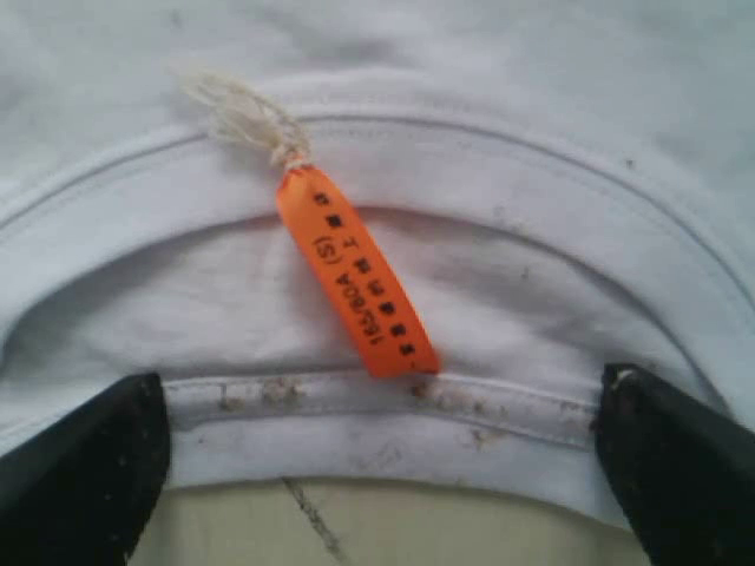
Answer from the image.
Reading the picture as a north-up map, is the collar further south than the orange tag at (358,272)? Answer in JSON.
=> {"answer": "no"}
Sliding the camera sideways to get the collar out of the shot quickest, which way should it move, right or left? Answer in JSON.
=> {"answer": "left"}
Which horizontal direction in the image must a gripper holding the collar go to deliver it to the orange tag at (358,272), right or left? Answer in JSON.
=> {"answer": "left"}
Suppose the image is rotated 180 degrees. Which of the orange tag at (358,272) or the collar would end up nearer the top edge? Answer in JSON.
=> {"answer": "the orange tag"}
